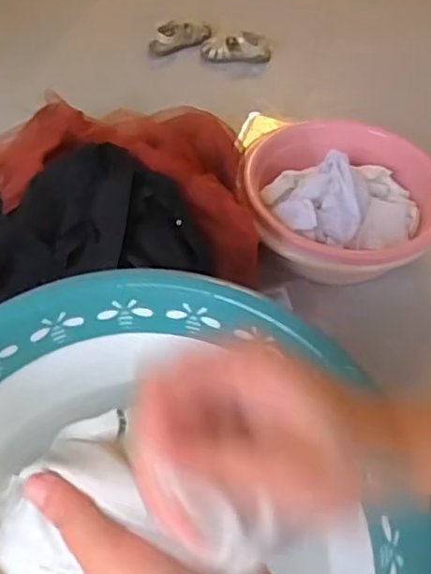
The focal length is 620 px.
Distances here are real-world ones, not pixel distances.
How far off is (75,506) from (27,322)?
0.234m

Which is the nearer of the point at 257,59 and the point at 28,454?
the point at 28,454

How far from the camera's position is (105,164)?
815 millimetres

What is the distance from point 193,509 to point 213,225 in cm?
58.8

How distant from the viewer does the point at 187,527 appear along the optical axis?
236mm

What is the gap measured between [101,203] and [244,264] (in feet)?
0.674

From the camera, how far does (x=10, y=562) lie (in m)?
0.301

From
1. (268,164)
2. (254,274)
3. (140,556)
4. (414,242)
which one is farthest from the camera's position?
(268,164)

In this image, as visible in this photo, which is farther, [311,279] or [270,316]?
[311,279]

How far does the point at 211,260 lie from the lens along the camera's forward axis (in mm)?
795

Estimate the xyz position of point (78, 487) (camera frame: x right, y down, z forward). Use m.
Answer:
(-0.061, 0.088, 0.279)

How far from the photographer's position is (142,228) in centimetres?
76.5

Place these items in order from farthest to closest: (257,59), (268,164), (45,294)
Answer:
(257,59), (268,164), (45,294)

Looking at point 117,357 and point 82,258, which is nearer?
point 117,357

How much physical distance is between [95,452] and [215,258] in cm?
52.7

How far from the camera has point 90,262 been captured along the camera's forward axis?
2.677ft

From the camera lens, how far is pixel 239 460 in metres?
0.222

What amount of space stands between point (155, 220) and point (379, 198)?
0.431 m

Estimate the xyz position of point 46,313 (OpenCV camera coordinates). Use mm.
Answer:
(-135, 21, 486)

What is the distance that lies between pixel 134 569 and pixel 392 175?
889 mm

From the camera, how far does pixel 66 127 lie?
102.6cm

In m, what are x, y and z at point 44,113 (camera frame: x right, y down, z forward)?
(-0.294, -0.299, 1.018)

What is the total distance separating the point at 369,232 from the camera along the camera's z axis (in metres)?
0.988
